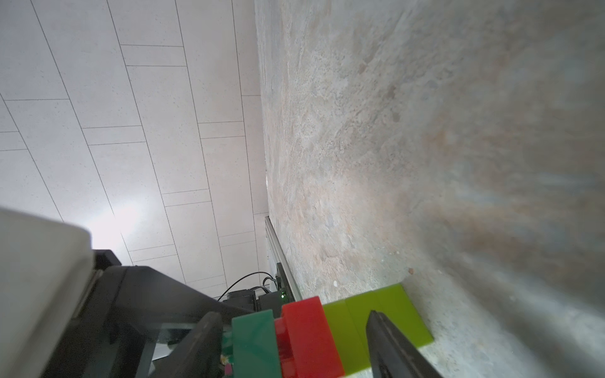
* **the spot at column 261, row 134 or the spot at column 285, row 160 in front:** the spot at column 285, row 160
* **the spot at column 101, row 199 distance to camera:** 59.5 centimeters
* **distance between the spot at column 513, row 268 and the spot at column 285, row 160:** 32.3 centimeters
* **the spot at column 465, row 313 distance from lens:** 9.4 centimeters
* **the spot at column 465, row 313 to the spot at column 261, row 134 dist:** 61.1 centimeters
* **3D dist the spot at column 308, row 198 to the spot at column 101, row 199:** 63.8 centimeters
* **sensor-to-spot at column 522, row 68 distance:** 6.6 centimeters
